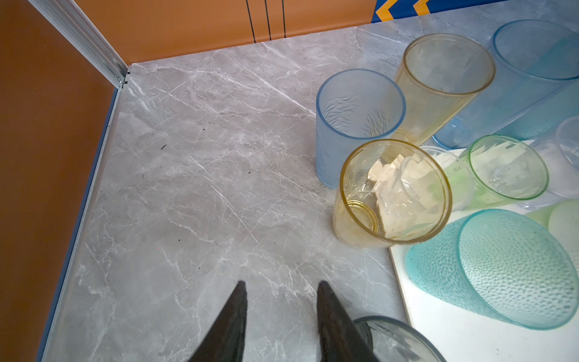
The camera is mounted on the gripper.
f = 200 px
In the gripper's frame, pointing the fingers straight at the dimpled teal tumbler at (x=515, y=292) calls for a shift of 8.1 inches to the right and 3.0 inches down.
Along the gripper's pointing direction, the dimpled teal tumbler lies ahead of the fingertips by 2.1 inches.
